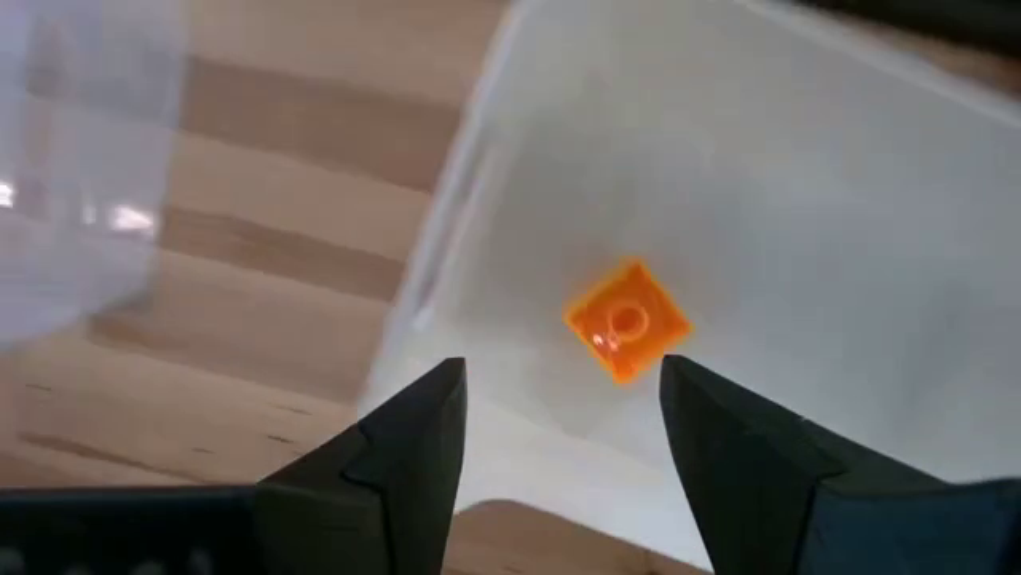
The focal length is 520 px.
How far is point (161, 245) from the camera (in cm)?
19.9
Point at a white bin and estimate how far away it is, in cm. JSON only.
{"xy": [830, 226], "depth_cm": 19.4}
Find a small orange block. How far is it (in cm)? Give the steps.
Pixel: (626, 321)
Edge pixels: (590, 351), (664, 292)
Size in the image = sqrt((664 - 590)**2 + (351 - 292)**2) = 95 px
Actual size ~ 3.2 cm
Distance = focal length * actual size / size in the image = 520 * 3.2 / 95 = 17.5 cm
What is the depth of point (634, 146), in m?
0.19
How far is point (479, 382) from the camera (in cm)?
20.6
